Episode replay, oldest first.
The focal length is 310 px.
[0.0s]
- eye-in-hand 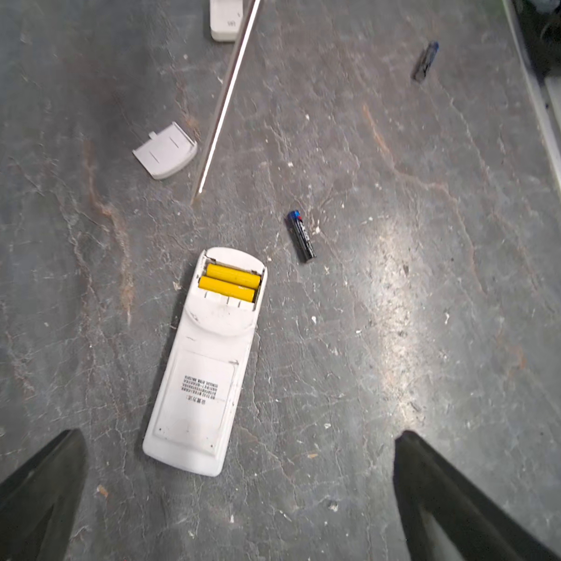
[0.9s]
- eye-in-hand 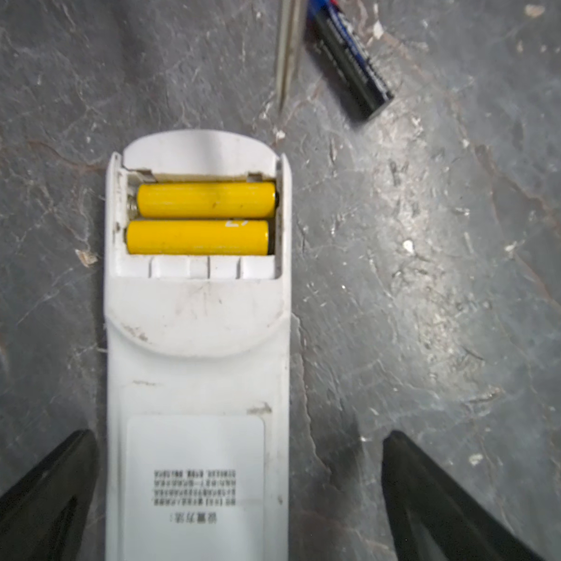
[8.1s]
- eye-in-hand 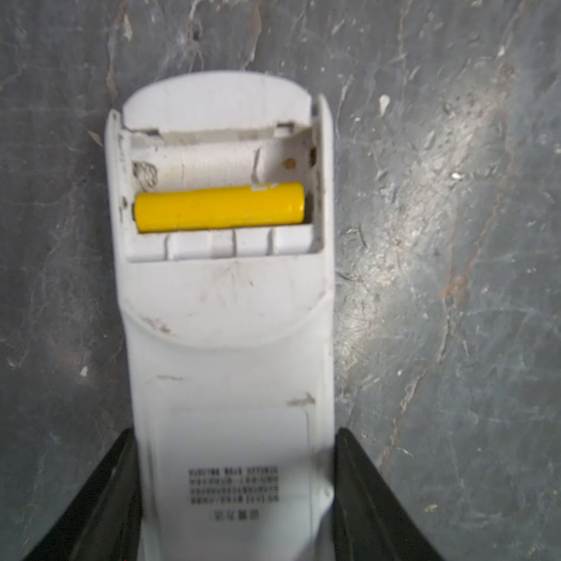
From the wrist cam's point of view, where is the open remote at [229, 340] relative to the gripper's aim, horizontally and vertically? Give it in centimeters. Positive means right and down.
(-0.1, -3.8)
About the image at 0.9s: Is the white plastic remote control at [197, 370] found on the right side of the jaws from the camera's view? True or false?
False
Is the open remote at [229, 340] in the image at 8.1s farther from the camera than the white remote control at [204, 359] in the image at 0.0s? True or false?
False
